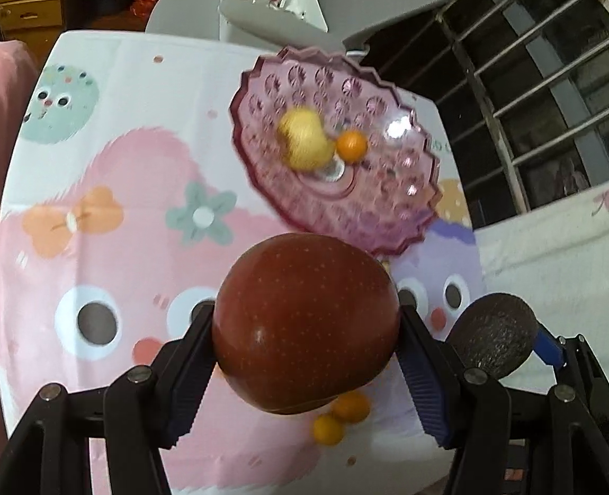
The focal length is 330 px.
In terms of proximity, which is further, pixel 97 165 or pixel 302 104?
pixel 302 104

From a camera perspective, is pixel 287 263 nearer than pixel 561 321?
Yes

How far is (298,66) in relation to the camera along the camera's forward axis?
1.187ft

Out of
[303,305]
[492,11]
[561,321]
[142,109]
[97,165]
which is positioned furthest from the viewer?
[492,11]

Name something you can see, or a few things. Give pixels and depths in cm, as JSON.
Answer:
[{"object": "table", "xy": [56, 188], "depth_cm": 25.7}, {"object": "red apple", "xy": [305, 320], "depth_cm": 8.7}]

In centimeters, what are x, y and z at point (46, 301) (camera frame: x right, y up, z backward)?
(-24.0, -5.5, -23.2)

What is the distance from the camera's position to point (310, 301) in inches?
3.48

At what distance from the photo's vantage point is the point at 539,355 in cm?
18.4

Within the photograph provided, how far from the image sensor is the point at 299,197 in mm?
364

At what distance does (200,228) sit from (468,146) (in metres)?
0.607

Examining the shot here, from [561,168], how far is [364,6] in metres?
0.506

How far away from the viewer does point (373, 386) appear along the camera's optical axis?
35.8 cm

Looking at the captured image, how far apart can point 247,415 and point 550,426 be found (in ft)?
0.950

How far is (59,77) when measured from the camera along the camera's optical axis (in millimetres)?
272

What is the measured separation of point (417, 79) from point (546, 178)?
45.3cm

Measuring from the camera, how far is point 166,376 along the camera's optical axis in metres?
0.078

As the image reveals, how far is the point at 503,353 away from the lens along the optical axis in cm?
16.3

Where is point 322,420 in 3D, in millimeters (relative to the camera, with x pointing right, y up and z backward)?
(19, -179, -303)
